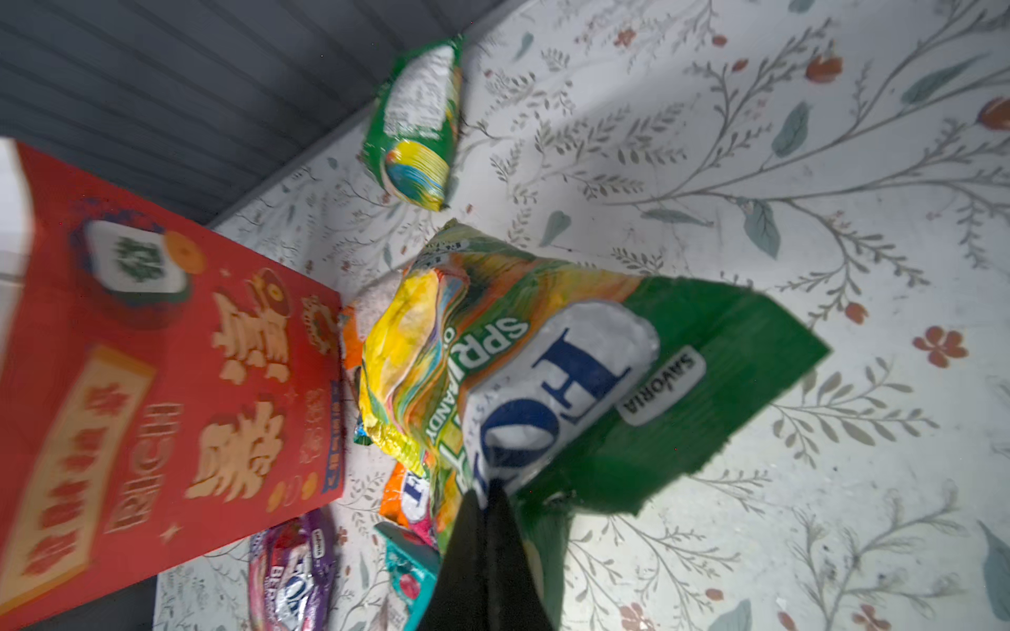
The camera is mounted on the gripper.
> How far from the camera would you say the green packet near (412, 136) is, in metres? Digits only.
0.320
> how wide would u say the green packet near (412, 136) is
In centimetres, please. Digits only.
7.9
